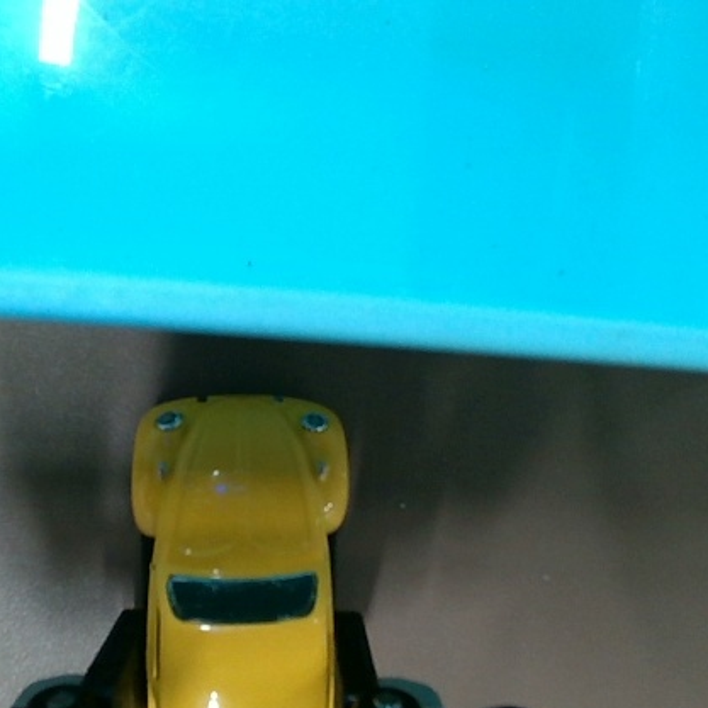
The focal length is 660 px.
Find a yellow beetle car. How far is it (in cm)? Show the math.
Pixel: (240, 476)
Edge pixels: (148, 605), (331, 605)
Size in the image = 331 − 148 = 183 px
Real size ≈ 3.7 cm
Depth = focal length × real size ÷ size in the image = 660 × 3.7 ÷ 183 = 13.3 cm
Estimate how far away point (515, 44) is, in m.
0.161
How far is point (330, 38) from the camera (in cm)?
15.4
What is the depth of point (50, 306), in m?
0.153
